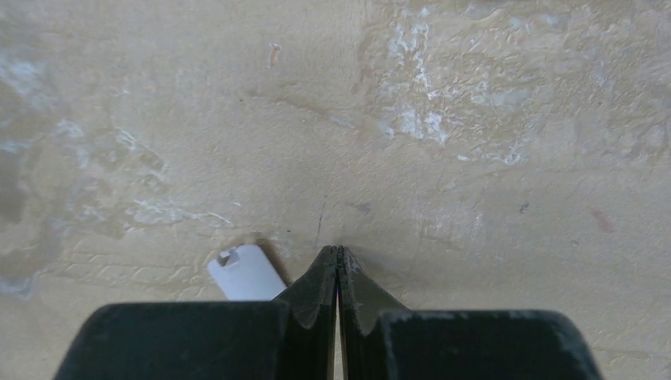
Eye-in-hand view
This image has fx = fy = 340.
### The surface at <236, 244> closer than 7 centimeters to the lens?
no

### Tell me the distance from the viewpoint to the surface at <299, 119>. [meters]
0.141 meters

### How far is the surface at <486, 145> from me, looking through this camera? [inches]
5.6 inches

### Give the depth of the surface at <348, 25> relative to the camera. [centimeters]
13.1 centimeters

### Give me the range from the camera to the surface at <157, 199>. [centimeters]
15.2 centimeters

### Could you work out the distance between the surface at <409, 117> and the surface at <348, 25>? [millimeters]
43 millimeters

